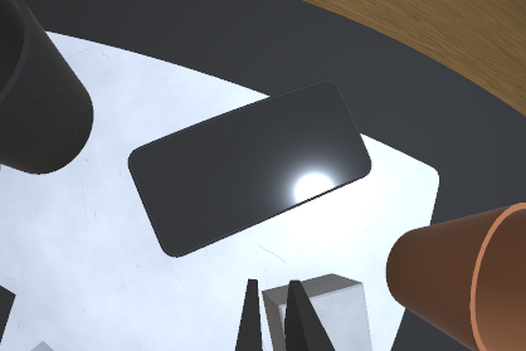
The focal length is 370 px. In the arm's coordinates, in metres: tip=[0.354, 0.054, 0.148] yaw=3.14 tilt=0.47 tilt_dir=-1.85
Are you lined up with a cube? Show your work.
Cube: at (335, 315)
Where the gripper would land: (230, 265)
Error right in the picture ≈ 0.049 m
Error up in the picture ≈ -0.020 m
Picture right, in the arm's axes = (cos(yaw), sin(yaw)) = (cos(3.14), sin(3.14)) = (-1.000, 0.002)
Picture up, in the arm's axes = (-sin(yaw), cos(yaw)) = (-0.002, -1.000)
Move = error right × picture right + error up × picture up = 0.049 × (-1.000, 0.002) + (-0.020) × (-0.002, -1.000) = (-0.049, 0.020) m
Goal = tip + move = (0.354, 0.054) + (-0.049, 0.020) = (0.305, 0.074) m
Distance to move = √((-0.049)² + 0.020²) = 0.053 m
Lined up (within 0.02 m)? 0.053 ≥ 0.02, so no
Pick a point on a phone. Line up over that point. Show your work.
Phone: at (248, 166)
Where the gripper would land: (230, 265)
Error right in the picture ≈ 0.008 m
Error up in the picture ≈ 0.059 m
Picture right, in the arm's axes = (cos(yaw), sin(yaw)) = (cos(3.14), sin(3.14)) = (-1.000, 0.002)
Picture up, in the arm's axes = (-sin(yaw), cos(yaw)) = (-0.002, -1.000)
Move = error right × picture right + error up × picture up = 0.008 × (-1.000, 0.002) + 0.059 × (-0.002, -1.000) = (-0.008, -0.059) m
Goal = tip + move = (0.354, 0.054) + (-0.008, -0.059) = (0.346, -0.005) m
Distance to move = √((-0.008)² + (-0.059)²) = 0.060 m
Lined up before the move (within 0.02 m)? 0.060 ≥ 0.02, so no
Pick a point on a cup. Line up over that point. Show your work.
Cup: at (505, 279)
Where the gripper would land: (230, 265)
Error right in the picture ≈ 0.165 m
Error up in the picture ≈ -0.006 m
Picture right, in the arm's axes = (cos(yaw), sin(yaw)) = (cos(3.14), sin(3.14)) = (-1.000, 0.002)
Picture up, in the arm's axes = (-sin(yaw), cos(yaw)) = (-0.002, -1.000)
Move = error right × picture right + error up × picture up = 0.165 × (-1.000, 0.002) + (-0.006) × (-0.002, -1.000) = (-0.165, 0.006) m
Goal = tip + move = (0.354, 0.054) + (-0.165, 0.006) = (0.189, 0.060) m
Distance to move = √((-0.165)² + 0.006²) = 0.165 m
Lined up before the move (within 0.02 m)? 0.165 ≥ 0.02, so no
